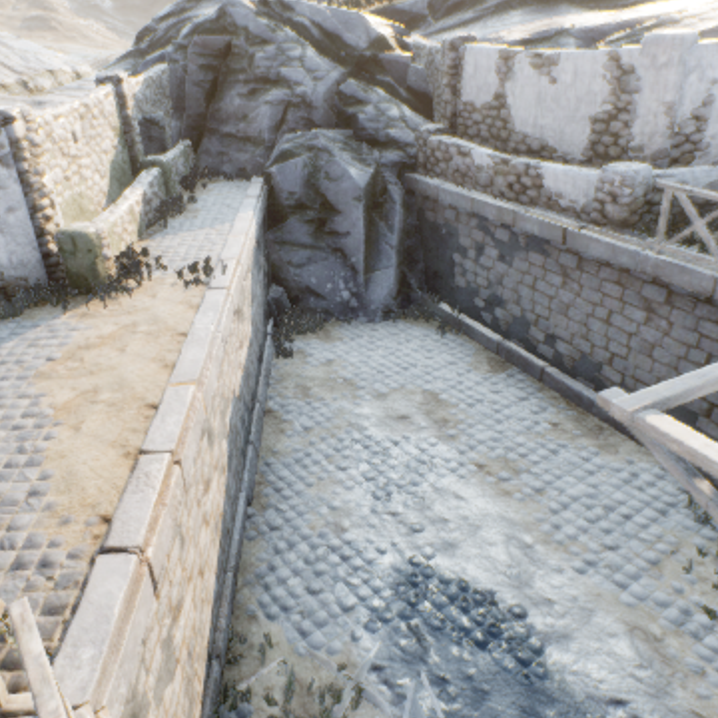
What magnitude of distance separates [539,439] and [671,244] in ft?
13.3

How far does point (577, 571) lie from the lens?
381 inches

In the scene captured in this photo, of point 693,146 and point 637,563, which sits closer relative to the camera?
point 637,563

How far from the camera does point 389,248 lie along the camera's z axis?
55.9 ft

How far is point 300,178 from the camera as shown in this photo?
55.1 feet

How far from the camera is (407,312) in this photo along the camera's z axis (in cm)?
1722

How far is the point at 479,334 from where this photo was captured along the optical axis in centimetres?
1561

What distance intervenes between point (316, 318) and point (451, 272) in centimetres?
365

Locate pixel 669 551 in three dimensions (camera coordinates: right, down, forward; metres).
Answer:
(4.47, 2.80, 10.00)

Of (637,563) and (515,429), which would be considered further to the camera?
(515,429)

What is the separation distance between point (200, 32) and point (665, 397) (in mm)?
18008

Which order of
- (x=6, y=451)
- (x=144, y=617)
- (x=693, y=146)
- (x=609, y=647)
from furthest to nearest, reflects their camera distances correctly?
(x=693, y=146)
(x=609, y=647)
(x=6, y=451)
(x=144, y=617)

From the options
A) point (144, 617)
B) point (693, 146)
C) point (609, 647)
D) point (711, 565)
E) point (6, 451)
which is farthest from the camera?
point (693, 146)

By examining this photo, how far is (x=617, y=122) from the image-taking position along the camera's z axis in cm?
1278

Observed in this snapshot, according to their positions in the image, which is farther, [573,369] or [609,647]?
[573,369]

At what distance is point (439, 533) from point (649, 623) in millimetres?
2982

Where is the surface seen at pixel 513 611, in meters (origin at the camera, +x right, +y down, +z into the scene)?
(2.05, 3.43, 9.08)

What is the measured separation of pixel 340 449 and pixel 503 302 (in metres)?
5.48

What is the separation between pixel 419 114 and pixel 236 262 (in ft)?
31.7

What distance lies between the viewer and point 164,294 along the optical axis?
1097 cm

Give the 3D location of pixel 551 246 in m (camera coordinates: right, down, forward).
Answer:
(3.87, -2.34, 13.62)

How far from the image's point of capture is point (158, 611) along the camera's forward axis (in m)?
5.98

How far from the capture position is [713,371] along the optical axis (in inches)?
332
